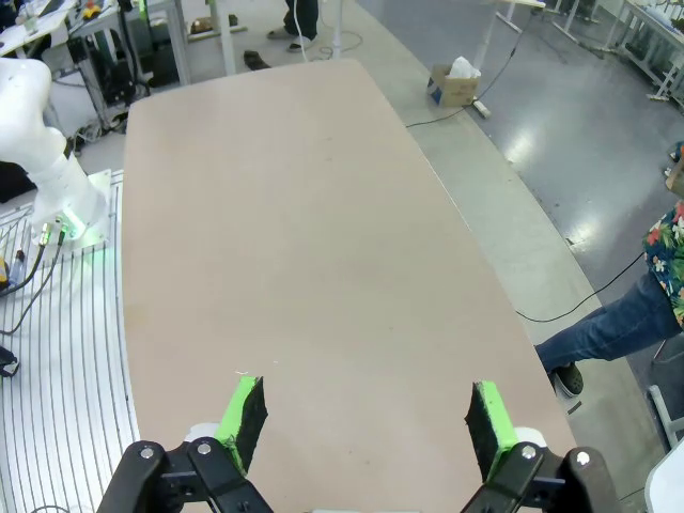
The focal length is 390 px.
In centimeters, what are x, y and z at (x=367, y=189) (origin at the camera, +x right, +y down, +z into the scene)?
(4.6, -14.6, 68.9)

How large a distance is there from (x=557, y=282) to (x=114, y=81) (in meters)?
2.919

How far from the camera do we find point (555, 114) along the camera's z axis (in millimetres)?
2466

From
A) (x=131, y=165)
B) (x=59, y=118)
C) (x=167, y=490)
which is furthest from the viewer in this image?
(x=59, y=118)

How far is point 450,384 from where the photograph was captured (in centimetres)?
51.9

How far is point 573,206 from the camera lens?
78.02 inches

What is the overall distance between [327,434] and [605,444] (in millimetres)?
1532

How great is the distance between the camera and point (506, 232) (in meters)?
1.841

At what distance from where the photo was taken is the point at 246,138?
0.745 metres

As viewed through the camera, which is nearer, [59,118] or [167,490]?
[167,490]

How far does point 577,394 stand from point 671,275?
2.878 ft

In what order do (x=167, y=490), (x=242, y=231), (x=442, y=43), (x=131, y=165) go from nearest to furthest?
(x=167, y=490) → (x=242, y=231) → (x=131, y=165) → (x=442, y=43)

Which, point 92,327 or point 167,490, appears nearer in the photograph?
point 167,490

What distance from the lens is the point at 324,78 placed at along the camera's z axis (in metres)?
0.870

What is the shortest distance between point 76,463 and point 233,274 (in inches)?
19.10

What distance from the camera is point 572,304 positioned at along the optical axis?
1.654 m

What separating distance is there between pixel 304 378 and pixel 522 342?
34.2cm

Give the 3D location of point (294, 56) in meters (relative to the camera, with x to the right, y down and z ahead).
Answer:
(-0.366, -1.635, 2.612)

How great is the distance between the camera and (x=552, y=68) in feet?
9.461

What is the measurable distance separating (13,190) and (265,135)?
1.478m

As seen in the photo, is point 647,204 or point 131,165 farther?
point 647,204

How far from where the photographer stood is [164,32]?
2.338 metres

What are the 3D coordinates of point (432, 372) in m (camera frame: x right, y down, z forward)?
(0.129, 0.148, 0.526)
